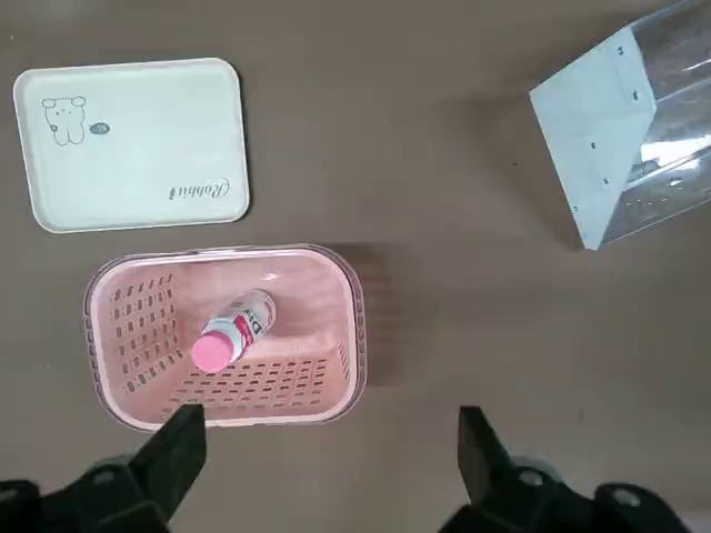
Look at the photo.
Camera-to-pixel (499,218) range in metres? 0.617 m
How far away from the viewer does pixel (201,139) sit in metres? 0.597 m
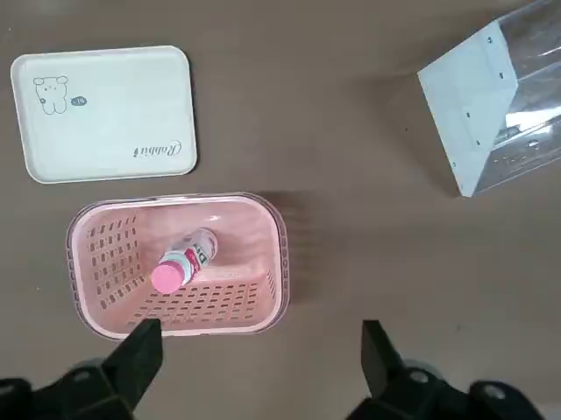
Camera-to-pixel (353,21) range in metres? 0.581 m
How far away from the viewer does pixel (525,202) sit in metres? 0.624 m
